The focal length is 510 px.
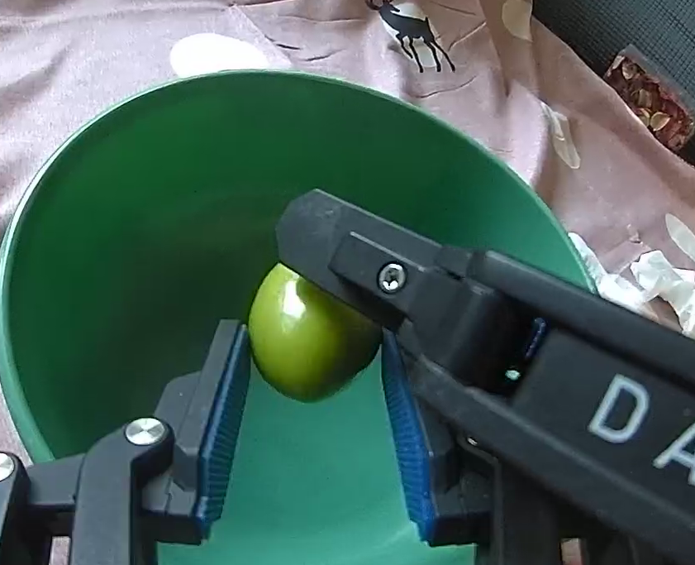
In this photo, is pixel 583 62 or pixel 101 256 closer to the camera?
pixel 101 256

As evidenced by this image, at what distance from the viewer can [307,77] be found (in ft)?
0.620

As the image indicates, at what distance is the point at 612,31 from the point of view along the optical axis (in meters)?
0.475

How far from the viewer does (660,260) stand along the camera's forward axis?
12.01 inches

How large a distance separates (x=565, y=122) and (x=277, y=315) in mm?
422

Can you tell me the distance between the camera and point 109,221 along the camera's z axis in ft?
0.503

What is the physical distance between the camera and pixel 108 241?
0.501 ft

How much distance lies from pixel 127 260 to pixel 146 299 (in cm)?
1.5

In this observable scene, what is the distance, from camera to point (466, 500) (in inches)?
2.78

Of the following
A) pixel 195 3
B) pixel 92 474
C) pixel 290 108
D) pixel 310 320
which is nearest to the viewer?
pixel 92 474

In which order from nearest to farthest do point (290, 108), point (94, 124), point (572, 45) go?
point (94, 124) → point (290, 108) → point (572, 45)

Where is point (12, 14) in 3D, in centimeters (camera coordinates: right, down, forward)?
(-22.8, -17.4, 25.2)

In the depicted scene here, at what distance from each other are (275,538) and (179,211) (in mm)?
118

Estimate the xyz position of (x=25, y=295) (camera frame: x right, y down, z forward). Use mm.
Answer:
(-86, 6, 116)

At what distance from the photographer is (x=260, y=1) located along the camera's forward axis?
0.359m

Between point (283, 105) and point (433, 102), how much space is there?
21.7cm

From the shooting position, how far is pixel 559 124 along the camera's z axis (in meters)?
0.412

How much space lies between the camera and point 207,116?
0.177m

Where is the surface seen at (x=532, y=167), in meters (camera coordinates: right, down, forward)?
(0.132, -0.078, 0.336)

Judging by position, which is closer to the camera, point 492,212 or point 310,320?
point 310,320

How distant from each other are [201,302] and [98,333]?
0.141 ft

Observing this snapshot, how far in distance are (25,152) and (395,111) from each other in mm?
179

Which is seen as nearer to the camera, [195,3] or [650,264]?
[650,264]
